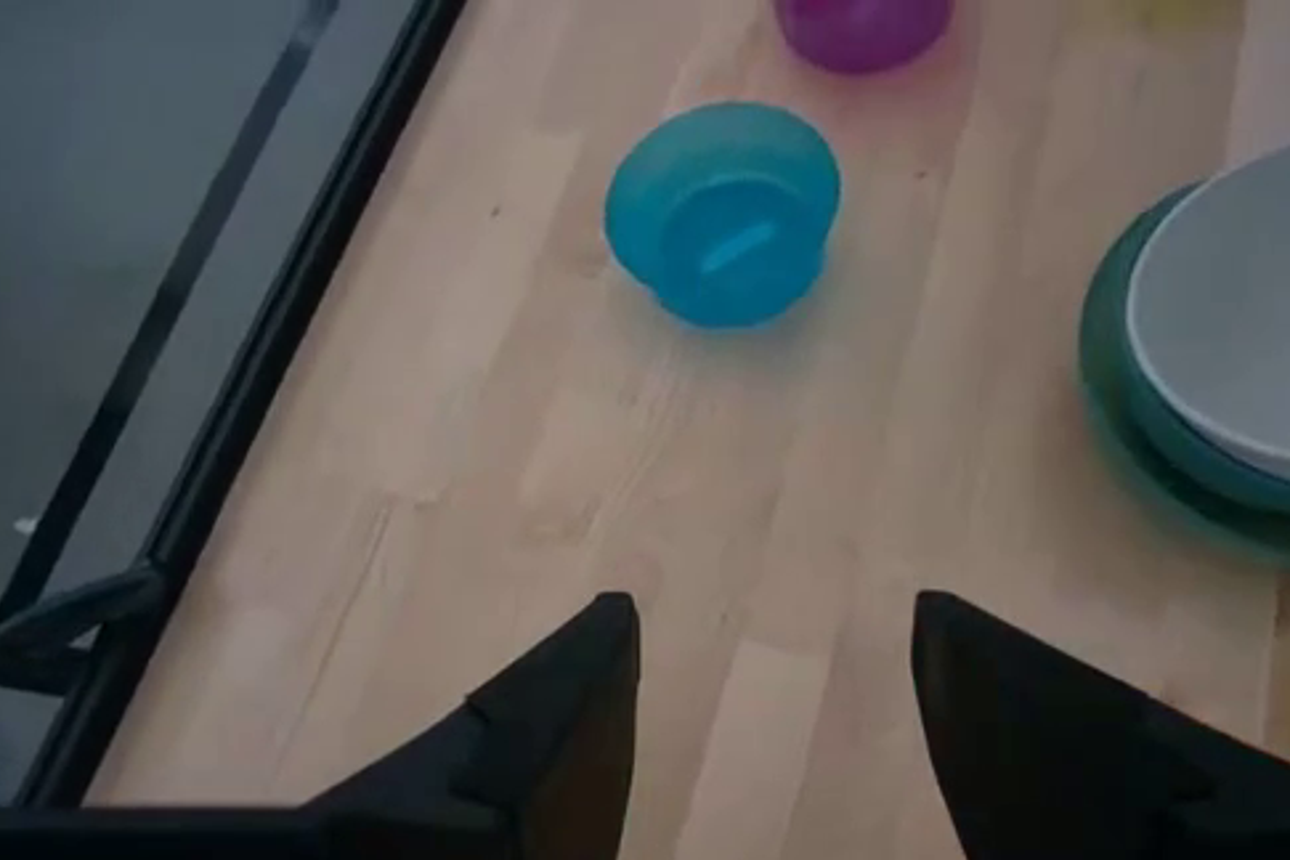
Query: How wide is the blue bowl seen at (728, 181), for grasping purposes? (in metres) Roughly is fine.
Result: About 0.12 m
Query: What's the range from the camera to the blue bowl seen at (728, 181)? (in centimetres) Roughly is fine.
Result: About 48 cm
